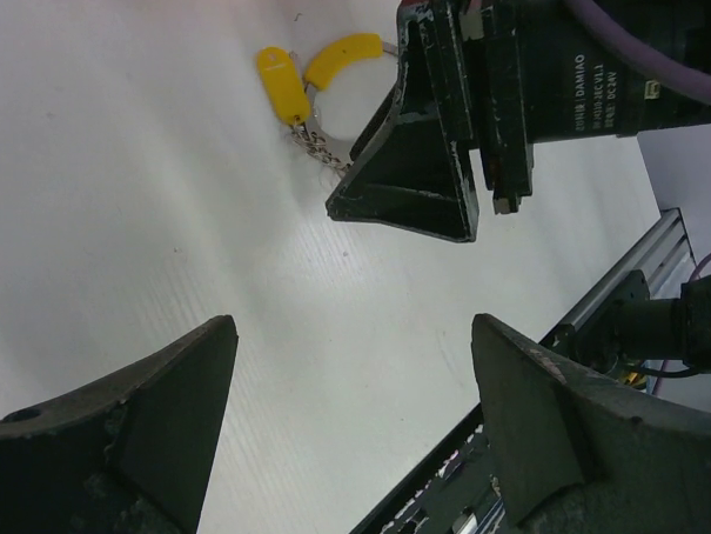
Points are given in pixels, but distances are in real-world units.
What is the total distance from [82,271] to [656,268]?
0.656m

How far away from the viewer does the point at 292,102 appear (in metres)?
0.283

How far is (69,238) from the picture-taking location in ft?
0.673

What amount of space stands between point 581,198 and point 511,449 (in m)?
0.462

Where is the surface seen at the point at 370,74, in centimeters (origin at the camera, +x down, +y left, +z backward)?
(-14.0, -1.1, -33.3)

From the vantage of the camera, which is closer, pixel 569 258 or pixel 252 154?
pixel 252 154

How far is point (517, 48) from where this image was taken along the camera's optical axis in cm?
14.4

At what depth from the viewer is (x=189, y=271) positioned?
23.6cm

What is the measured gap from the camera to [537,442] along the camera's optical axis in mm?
94

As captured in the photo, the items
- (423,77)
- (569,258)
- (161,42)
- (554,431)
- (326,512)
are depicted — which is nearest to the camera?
(554,431)

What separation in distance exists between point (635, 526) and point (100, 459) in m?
0.080

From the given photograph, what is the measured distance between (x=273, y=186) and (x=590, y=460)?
0.231 metres

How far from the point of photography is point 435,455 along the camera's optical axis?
32.1cm

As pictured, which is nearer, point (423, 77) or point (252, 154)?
point (423, 77)

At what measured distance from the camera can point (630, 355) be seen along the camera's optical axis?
0.469 m

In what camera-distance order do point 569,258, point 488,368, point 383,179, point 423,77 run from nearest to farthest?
point 488,368 → point 423,77 → point 383,179 → point 569,258

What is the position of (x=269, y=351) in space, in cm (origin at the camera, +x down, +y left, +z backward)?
(4.7, 4.8, -25.6)

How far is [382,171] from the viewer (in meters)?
0.204

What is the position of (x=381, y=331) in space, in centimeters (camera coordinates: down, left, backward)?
(4.3, -1.7, -30.7)

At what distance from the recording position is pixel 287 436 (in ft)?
0.841

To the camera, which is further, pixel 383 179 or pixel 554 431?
pixel 383 179

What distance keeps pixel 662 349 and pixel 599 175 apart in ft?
0.700

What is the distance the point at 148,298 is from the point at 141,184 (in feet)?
0.186
